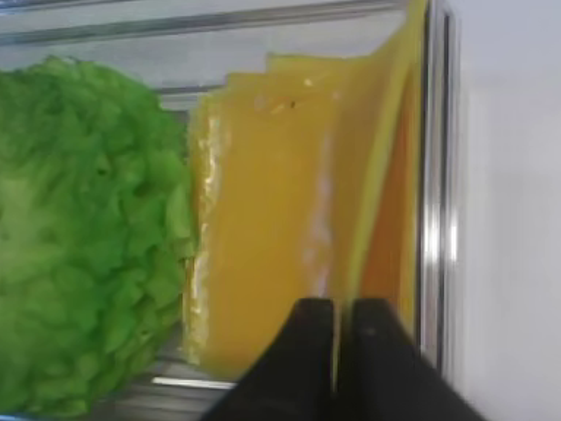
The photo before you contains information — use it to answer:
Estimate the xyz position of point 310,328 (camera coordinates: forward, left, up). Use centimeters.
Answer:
(10.4, -0.4, -1.7)

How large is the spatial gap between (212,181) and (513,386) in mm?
113

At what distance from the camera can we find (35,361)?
0.236 meters

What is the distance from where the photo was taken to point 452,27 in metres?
0.232

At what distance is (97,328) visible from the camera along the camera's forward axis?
23.4 cm

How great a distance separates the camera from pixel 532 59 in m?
0.225

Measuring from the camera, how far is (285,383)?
88 mm

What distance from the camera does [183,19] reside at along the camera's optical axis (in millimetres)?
263

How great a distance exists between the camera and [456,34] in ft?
0.773

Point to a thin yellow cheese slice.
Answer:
(379, 190)

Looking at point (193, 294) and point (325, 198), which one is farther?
point (193, 294)

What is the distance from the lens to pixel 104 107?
9.72 inches

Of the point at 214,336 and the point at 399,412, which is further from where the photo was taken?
the point at 214,336

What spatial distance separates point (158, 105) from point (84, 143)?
0.028 meters

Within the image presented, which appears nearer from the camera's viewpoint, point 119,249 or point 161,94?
point 119,249

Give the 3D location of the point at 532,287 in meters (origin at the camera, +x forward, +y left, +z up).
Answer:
(0.216, -0.078, -0.024)

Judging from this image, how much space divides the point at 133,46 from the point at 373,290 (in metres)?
0.151
